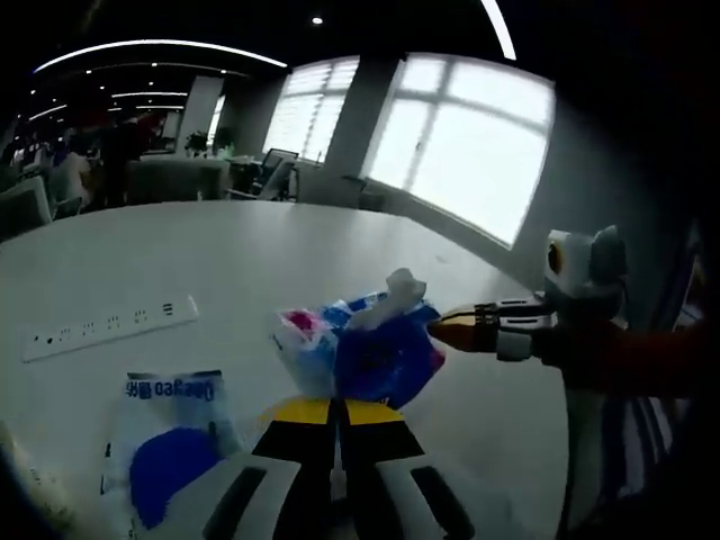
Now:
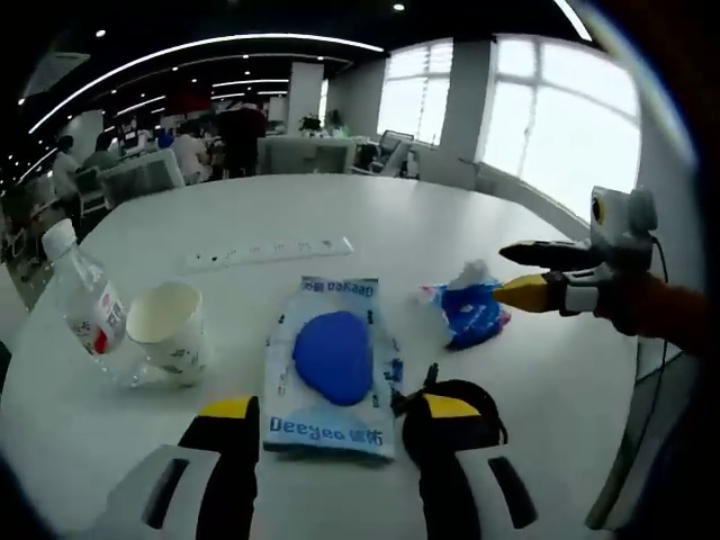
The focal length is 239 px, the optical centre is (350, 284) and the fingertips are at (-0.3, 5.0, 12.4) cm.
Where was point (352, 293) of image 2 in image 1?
[187, 397]
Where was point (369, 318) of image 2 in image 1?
[213, 433]
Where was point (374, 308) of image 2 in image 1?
[218, 416]
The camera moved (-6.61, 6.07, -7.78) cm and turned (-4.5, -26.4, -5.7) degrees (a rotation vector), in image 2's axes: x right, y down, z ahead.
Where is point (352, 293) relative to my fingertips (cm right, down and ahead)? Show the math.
Match in image 1: (187, 397)
Lens distortion: too large to triangulate
Depth by eye ≈ 28.4 cm
Right of the camera = (x - centre x) * depth / focal length = (352 - 350) * 28.4 / 239 = 0.2 cm
Down from the camera = (y - centre y) * depth / focal length = (293 - 284) * 28.4 / 239 = 1.1 cm
From the fingertips = (right, down, depth) - fingertips = (0.2, 1.1, 28.4) - (-0.3, 5.0, 12.4) = (0.5, -3.9, 16.0) cm
Is that point where the fingertips would close? no
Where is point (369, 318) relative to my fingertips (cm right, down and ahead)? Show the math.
Match in image 1: (213, 433)
Lens distortion: too large to triangulate
Depth by eye ≈ 25.9 cm
Right of the camera = (x - centre x) * depth / focal length = (369 - 350) * 25.9 / 239 = 2.1 cm
Down from the camera = (y - centre y) * depth / focal length = (318 - 284) * 25.9 / 239 = 3.7 cm
From the fingertips = (right, down, depth) - fingertips = (2.1, 3.7, 25.9) - (-0.3, 5.0, 12.4) = (2.4, -1.3, 13.5) cm
Is that point where the fingertips would close? no
